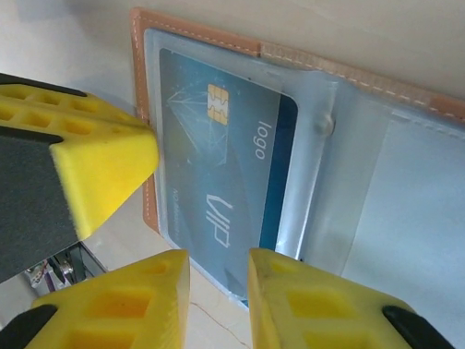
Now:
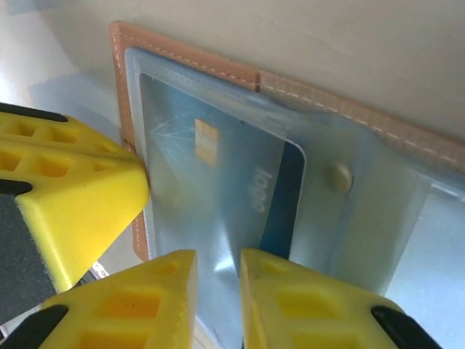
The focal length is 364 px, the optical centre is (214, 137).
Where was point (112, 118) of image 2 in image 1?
[126, 97]
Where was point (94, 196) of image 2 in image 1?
[116, 154]
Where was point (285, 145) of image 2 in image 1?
[282, 98]
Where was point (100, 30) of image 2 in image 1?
[121, 18]
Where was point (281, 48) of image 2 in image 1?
[278, 21]
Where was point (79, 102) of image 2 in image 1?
[97, 88]
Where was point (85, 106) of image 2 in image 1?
[102, 91]
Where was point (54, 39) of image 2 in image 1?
[77, 30]
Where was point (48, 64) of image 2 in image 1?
[68, 54]
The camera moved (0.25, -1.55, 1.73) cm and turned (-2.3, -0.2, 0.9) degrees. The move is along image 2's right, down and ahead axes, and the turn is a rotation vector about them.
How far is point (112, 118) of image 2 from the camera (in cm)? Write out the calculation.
Match in image 1: (126, 97)
Lens distortion: small
Corrected for the turn = (126, 97) rotated by (2.3, 0.2, -0.9) degrees = (126, 84)
Parallax in y = 84 - 118 = -34 px
Pixels from centre = 84 - 137 = -53 px
Depth = (focal length * move down - pixels from centre * move ahead) / parallax = (364 * (-1.55) - (-53) * 1.73) / (-34) = (-564.2 - (-91.69)) / (-34) = -472.51 / (-34) = 13.9 cm
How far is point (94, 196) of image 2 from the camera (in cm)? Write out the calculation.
Match in image 1: (116, 154)
Lens distortion: small
Corrected for the turn = (116, 154) rotated by (2.3, 0.2, -0.9) degrees = (118, 141)
Parallax in y = 141 - 196 = -55 px
Pixels from centre = 141 - 137 = 4 px
Depth = (focal length * move down - pixels from centre * move ahead) / parallax = (364 * (-1.55) - 4 * 1.73) / (-55) = (-564.2 - 6.92) / (-55) = -571.12 / (-55) = 10.4 cm
